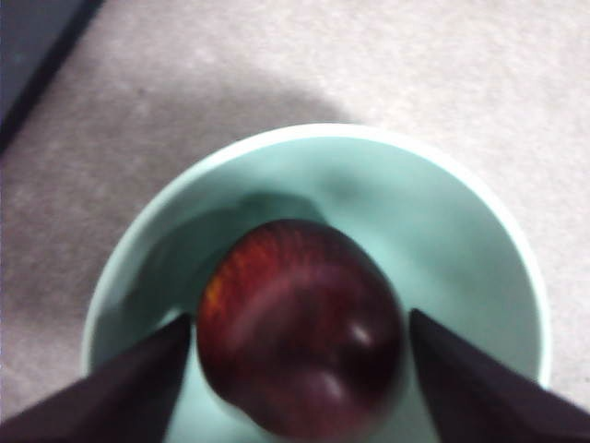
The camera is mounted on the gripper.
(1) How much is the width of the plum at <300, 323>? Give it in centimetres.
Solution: 5.3 cm
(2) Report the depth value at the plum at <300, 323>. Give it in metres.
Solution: 0.097 m
